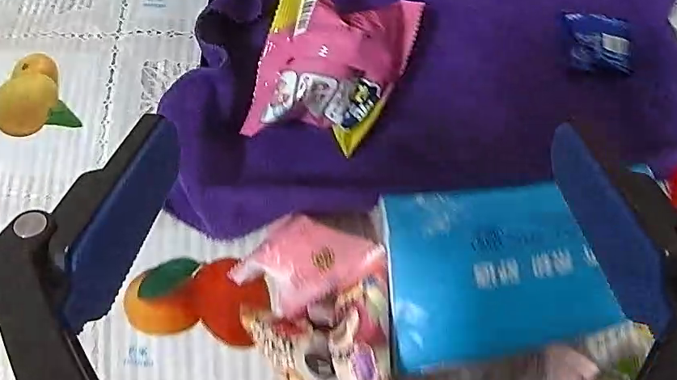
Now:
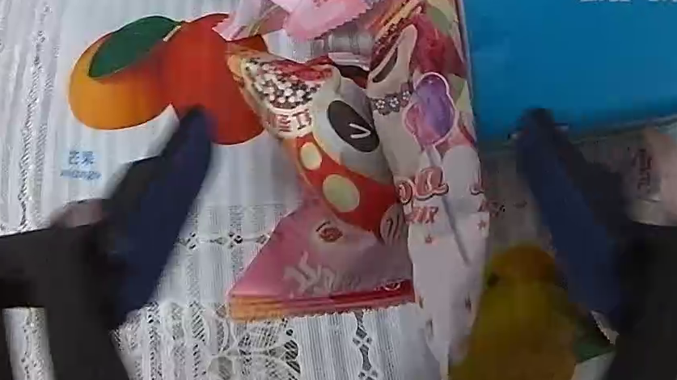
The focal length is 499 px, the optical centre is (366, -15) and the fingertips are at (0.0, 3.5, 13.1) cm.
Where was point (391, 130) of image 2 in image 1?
[342, 371]
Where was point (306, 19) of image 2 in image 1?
[290, 297]
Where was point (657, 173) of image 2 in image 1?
[548, 369]
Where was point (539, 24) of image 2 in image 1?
[444, 307]
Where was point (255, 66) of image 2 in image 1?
[259, 325]
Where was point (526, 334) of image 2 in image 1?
out of view
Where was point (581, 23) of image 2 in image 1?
[476, 302]
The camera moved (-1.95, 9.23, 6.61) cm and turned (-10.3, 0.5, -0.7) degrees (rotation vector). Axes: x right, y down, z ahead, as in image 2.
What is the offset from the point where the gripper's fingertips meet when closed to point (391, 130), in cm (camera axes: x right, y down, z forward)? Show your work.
Same point in image 1: (342, 371)
Lens distortion: too large to triangulate
Depth by eye ≈ 11.6 cm
Right of the camera = (x - centre x) * depth / focal length = (391 - 366) * 11.6 / 499 = 0.6 cm
Down from the camera = (y - centre y) * depth / focal length = (130 - (-15)) * 11.6 / 499 = 3.4 cm
From the fingertips = (right, down, depth) - fingertips = (0.6, 3.4, 11.6) - (0.0, 3.5, 13.1) = (0.6, -0.1, -1.5) cm
Between the fingers? yes
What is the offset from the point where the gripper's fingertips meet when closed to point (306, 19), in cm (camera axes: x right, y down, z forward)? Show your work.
Same point in image 1: (290, 297)
Lens distortion: too large to triangulate
Depth by eye ≈ 14.4 cm
Right of the camera = (x - centre x) * depth / focal length = (306 - 366) * 14.4 / 499 = -1.7 cm
Down from the camera = (y - centre y) * depth / focal length = (19 - (-15)) * 14.4 / 499 = 1.0 cm
From the fingertips = (right, down, depth) - fingertips = (-1.7, 1.0, 14.4) - (0.0, 3.5, 13.1) = (-1.7, -2.5, 1.3) cm
Between the fingers? no
